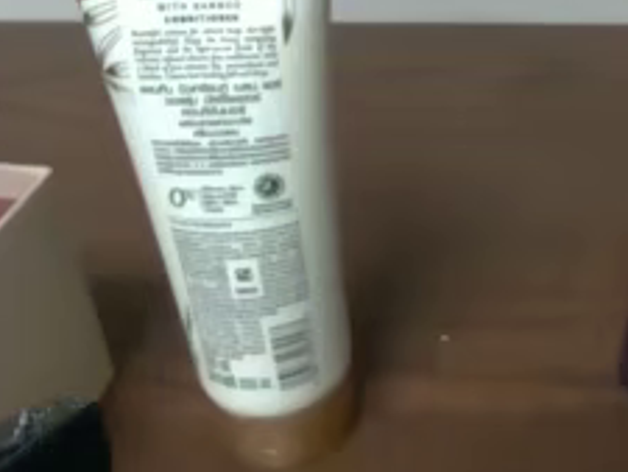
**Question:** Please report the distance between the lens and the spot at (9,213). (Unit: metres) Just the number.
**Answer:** 0.297

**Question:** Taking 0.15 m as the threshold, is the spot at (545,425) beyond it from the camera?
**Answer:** Yes

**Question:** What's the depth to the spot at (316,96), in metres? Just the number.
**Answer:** 0.257

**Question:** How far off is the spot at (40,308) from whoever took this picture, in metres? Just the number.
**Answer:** 0.316

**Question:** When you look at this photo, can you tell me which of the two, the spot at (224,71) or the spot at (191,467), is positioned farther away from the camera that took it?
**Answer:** spot at (191,467)

